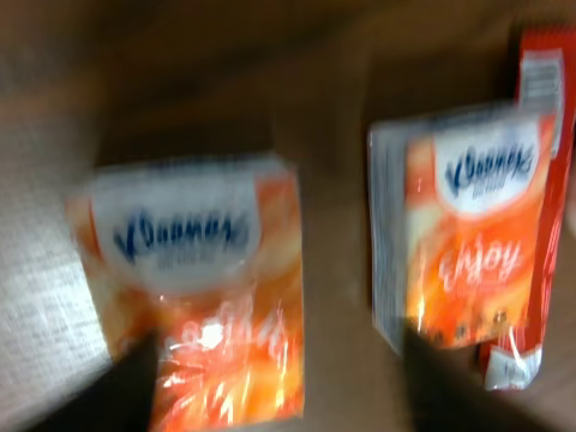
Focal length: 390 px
Operator: In this picture, how far from the camera is the surface at 232,265 (mm)? Tell me briefly.
Robot: 90 millimeters, roughly.
Operator: Say the depth of the surface at 244,64. In mm, please. Answer in a sentence.
Robot: That's 105 millimeters.
Operator: Can you estimate how far the surface at 120,21 is from the surface at 244,64 (mm)? Tell me briefly.
Robot: About 32 millimeters, straight-line.
Operator: Find the distance between the surface at 501,174 and the camera. In mm, please. Tell me briefly.
Robot: Roughly 112 millimeters from the viewpoint.
Operator: Camera distance of the surface at 405,257 (mm)? Tell me briefly.
Robot: Depth: 116 millimeters.
